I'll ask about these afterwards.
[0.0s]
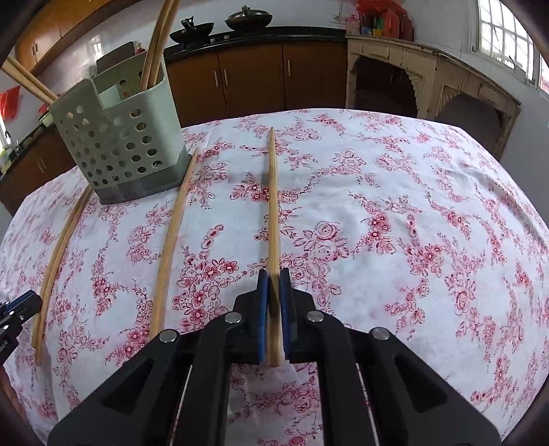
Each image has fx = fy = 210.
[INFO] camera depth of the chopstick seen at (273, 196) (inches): 7
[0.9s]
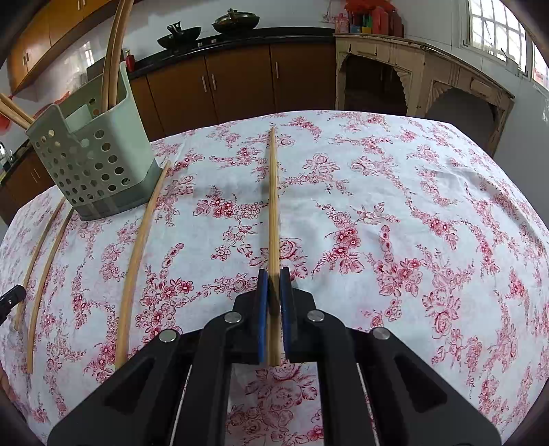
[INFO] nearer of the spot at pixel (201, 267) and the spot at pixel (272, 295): spot at pixel (272, 295)
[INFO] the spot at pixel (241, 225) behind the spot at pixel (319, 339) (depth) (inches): 4
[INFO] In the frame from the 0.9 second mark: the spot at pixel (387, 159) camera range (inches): 9
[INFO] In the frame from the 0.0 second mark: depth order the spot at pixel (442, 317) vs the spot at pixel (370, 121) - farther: spot at pixel (370, 121)
